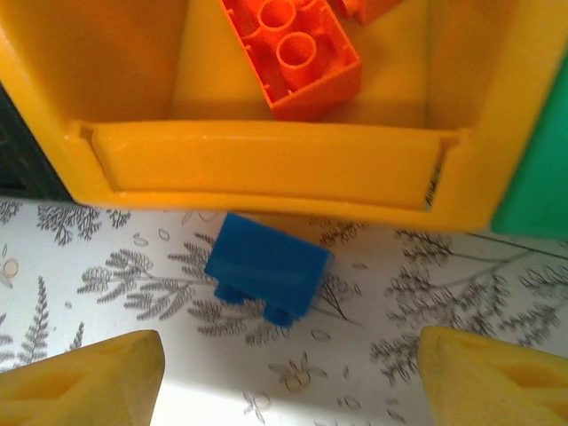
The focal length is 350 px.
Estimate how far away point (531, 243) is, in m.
0.112
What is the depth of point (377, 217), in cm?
9.1
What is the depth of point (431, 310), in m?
0.114
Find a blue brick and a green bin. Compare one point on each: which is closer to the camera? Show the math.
Blue brick: at (267, 276), depth ≈ 9.4 cm
Green bin: at (543, 169), depth ≈ 7.2 cm
Comparison: 7.2 < 9.4
Closer: green bin
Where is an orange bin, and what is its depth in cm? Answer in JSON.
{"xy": [267, 163], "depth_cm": 8.9}
